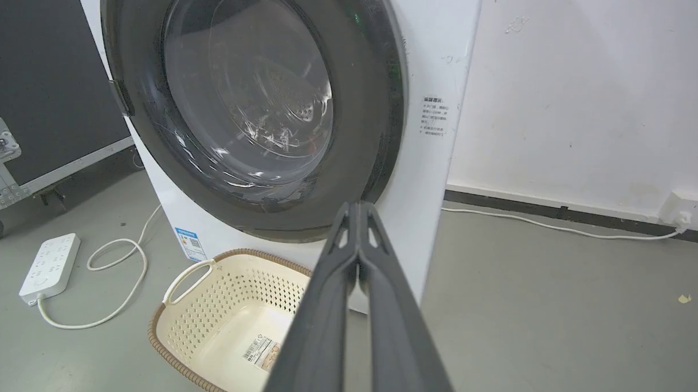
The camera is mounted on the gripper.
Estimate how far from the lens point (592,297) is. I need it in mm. 652 mm.
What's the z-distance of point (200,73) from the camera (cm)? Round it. 47 cm.
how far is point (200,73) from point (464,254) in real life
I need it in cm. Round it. 76 cm.
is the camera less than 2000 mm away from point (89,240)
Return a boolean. True
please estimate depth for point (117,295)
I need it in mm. 693 mm.
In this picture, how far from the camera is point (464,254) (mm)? 788 mm.
